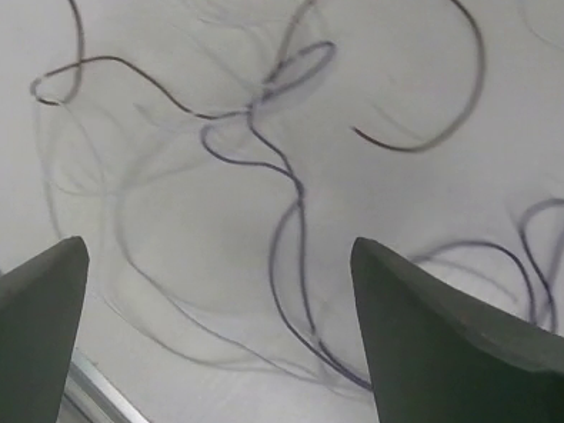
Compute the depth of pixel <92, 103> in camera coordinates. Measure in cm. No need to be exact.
31 cm
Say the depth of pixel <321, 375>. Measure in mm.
307 mm
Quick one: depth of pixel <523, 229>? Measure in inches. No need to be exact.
12 in
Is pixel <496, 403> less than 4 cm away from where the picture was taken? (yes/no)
no
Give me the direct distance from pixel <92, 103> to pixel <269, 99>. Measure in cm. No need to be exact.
10 cm
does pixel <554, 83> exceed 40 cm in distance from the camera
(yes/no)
no
